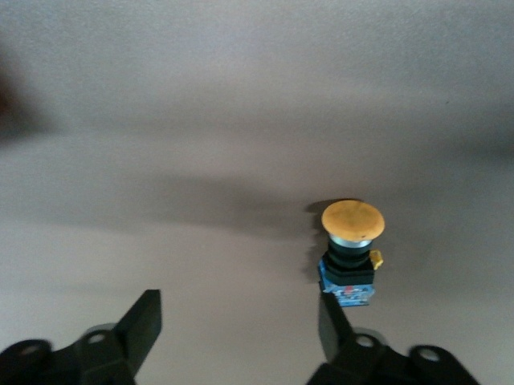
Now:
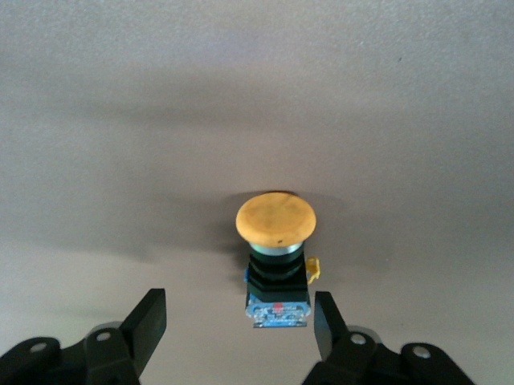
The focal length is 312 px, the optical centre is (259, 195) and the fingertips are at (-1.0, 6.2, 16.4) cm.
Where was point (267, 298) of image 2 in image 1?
[342, 282]
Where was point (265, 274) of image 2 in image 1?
[342, 263]
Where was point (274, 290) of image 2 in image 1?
[348, 275]
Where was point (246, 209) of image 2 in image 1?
[330, 213]
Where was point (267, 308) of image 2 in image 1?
[341, 290]
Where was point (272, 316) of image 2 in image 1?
[343, 297]
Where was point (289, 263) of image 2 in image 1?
[362, 254]
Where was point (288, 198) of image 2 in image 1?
[359, 204]
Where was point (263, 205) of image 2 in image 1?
[342, 210]
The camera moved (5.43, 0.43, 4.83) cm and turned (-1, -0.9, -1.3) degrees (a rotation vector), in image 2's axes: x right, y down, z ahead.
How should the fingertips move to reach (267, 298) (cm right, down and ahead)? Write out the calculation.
Same point in image 1: (342, 282)
Lens distortion: small
Corrected for the turn = (342, 282) rotated by (1, 0.9, 1.3) degrees = (345, 278)
Disparity in x = 345 - 267 = 78 px
Pixels from centre = 345 - 259 = 86 px
Depth = (focal length * move right - pixels from centre * move ahead) / disparity = (312 * 5.43 - 86 * 4.83) / 78 = (1694.16 - 415.38) / 78 = 1278.78 / 78 = 16.4 cm
Right of the camera = (x - centre x) * depth / focal length = (267 - 259) * 16.4 / 312 = 0.4 cm
Down from the camera = (y - centre y) * depth / focal length = (298 - 195) * 16.4 / 312 = 5.4 cm
Offset = (right, down, depth) - fingertips = (0.4, 5.4, 16.4) - (-1.0, 6.2, 16.4) = (1.4, -0.8, 0.0) cm
Is that point where the fingertips would close? yes
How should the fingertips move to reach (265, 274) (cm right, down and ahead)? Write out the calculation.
Same point in image 1: (342, 263)
Lens distortion: small
Corrected for the turn = (342, 263) rotated by (1, 0.9, 1.3) degrees = (345, 260)
Disparity in x = 345 - 265 = 80 px
Pixels from centre = 345 - 259 = 86 px
Depth = (focal length * move right - pixels from centre * move ahead) / disparity = (312 * 5.43 - 86 * 4.83) / 80 = (1694.16 - 415.38) / 80 = 1278.78 / 80 = 16.0 cm
Right of the camera = (x - centre x) * depth / focal length = (265 - 259) * 16.0 / 312 = 0.3 cm
Down from the camera = (y - centre y) * depth / focal length = (274 - 195) * 16.0 / 312 = 4.1 cm
Offset = (right, down, depth) - fingertips = (0.3, 4.1, 16.0) - (-1.0, 6.2, 16.4) = (1.3, -2.1, -0.4) cm
Is that point where the fingertips would close? no
